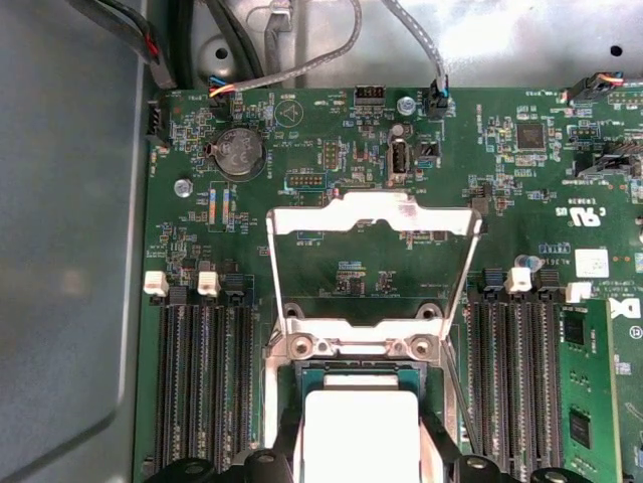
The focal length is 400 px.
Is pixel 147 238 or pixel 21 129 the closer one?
pixel 21 129

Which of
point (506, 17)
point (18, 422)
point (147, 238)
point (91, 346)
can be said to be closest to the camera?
point (18, 422)

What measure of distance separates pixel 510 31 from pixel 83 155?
19.1 cm

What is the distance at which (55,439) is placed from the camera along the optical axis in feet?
0.384

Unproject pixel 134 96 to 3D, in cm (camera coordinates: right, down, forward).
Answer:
(-7.8, -6.2, 16.3)

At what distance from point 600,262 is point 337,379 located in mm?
117

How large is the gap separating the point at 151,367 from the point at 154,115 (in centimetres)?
10.4

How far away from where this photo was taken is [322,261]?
163 millimetres

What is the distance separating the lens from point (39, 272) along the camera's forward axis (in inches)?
4.38

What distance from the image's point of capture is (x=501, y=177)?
16.5cm

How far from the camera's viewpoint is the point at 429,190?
0.165 metres

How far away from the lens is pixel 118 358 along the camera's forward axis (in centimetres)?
15.2

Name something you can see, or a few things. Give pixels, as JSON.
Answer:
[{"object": "cpu cover", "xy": [373, 211]}]

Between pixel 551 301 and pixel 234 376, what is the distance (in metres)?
0.125

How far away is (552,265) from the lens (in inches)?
6.32

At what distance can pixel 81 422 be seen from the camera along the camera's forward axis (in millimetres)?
129

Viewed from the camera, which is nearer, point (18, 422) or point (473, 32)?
point (18, 422)

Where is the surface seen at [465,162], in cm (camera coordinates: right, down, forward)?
(6.0, -3.5, 16.6)
